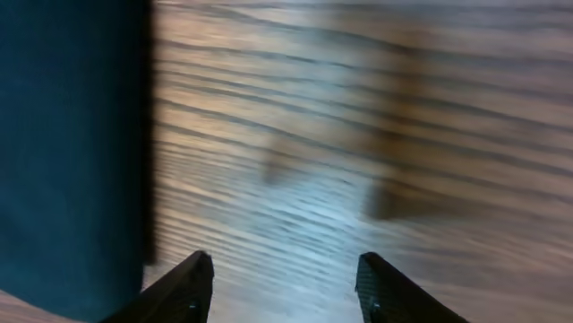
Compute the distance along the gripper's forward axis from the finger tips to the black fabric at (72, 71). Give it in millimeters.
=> Approx. 36 mm.
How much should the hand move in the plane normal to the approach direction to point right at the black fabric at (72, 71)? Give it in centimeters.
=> Left 7.6 cm, up 5.7 cm.
